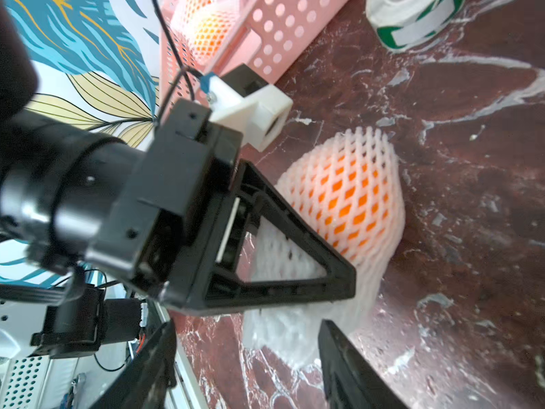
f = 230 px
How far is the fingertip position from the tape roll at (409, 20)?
7.9 inches.
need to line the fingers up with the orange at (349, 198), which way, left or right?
Right.
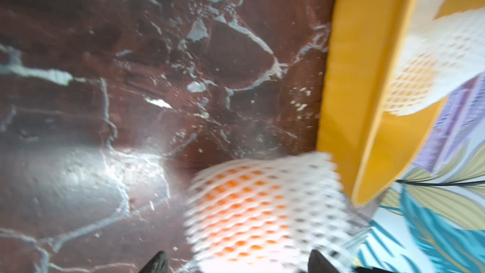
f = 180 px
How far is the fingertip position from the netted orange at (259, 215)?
1.1 inches.
